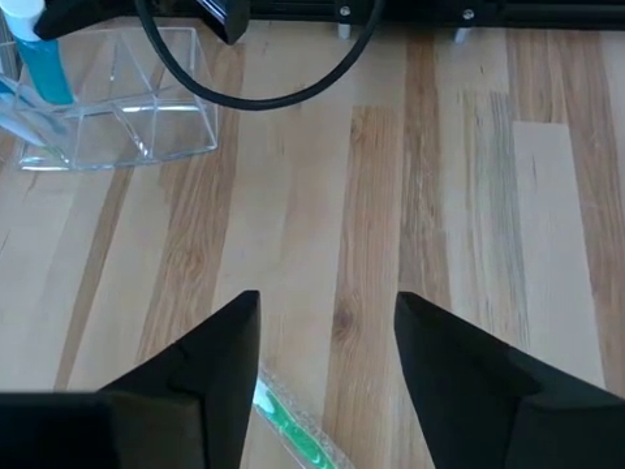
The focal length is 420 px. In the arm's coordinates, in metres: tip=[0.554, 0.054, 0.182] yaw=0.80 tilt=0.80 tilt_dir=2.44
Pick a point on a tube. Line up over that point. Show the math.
Tube: pixel (43, 59)
Going straight down, the gripper lands at: (324, 384)
Error right in the picture ≈ -0.162 m
Error up in the picture ≈ 0.173 m
Picture right, in the arm's axes = (cos(yaw), sin(yaw)) = (cos(0.80), sin(0.80)) = (0.697, 0.717)
Picture up, in the arm's axes = (-sin(yaw), cos(yaw)) = (-0.717, 0.697)
Move = error right × picture right + error up × picture up = -0.162 × (0.697, 0.717) + 0.173 × (-0.717, 0.697) = (-0.237, 0.004) m
Goal = tip + move = (0.554, 0.054) + (-0.237, 0.004) = (0.317, 0.058) m
Distance to move = √((-0.237)² + 0.004²) = 0.237 m
Already lined up (within 0.02 m)? 0.237 ≥ 0.02, so no
